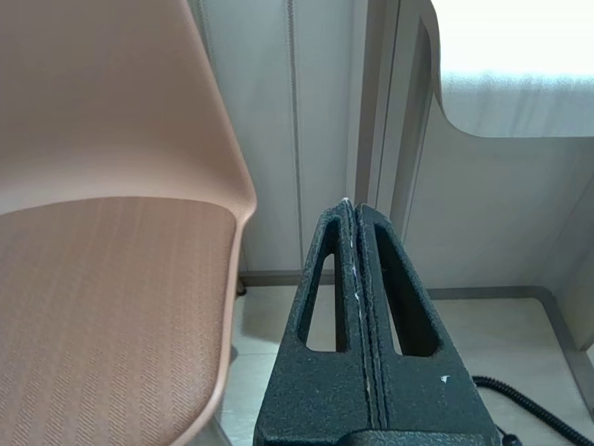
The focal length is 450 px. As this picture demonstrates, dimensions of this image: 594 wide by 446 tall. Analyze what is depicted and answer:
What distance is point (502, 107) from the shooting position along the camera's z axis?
0.964 feet

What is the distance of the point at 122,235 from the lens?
539 mm

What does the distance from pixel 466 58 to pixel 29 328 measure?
1.522 ft

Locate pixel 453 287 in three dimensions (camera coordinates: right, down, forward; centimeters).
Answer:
(38.9, 16.2, 109.3)

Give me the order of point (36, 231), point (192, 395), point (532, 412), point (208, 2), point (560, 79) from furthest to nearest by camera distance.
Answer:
point (532, 412), point (208, 2), point (36, 231), point (192, 395), point (560, 79)

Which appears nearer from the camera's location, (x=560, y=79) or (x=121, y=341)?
(x=560, y=79)

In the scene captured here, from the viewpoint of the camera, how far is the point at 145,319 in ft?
1.472

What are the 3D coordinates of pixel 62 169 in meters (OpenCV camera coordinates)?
(-0.305, -0.068, 0.585)

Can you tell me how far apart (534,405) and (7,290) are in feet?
3.137

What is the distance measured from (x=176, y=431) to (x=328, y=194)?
0.606m

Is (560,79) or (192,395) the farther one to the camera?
(192,395)

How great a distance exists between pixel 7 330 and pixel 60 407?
0.379 ft

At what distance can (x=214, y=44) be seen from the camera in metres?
0.670

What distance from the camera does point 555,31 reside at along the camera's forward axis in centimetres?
29.8

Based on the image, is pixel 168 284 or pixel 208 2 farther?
pixel 208 2

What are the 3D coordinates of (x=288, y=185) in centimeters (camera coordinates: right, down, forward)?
(-2.0, -7.4, 89.5)

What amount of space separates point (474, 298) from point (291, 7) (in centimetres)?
80.9

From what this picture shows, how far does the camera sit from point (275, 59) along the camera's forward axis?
693 millimetres

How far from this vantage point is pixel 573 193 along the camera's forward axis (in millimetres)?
848

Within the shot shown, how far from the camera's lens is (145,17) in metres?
0.473

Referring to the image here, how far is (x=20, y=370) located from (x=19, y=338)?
0.037 m

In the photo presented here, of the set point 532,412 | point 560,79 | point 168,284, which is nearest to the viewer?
point 560,79

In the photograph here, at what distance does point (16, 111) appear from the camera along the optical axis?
52.5 centimetres
